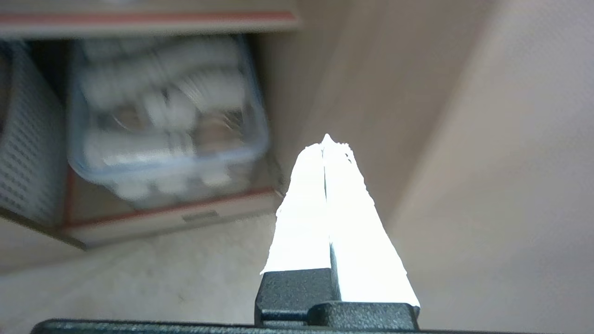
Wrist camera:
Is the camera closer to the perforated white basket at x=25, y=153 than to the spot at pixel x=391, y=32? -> no
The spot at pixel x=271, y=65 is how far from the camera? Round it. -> approx. 50cm
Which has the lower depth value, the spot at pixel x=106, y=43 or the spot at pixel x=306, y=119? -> the spot at pixel x=306, y=119
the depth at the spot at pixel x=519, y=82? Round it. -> approx. 14cm
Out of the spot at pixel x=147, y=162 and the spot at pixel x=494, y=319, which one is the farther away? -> the spot at pixel x=147, y=162
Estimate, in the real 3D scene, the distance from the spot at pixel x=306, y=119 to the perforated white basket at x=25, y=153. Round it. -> approx. 50cm
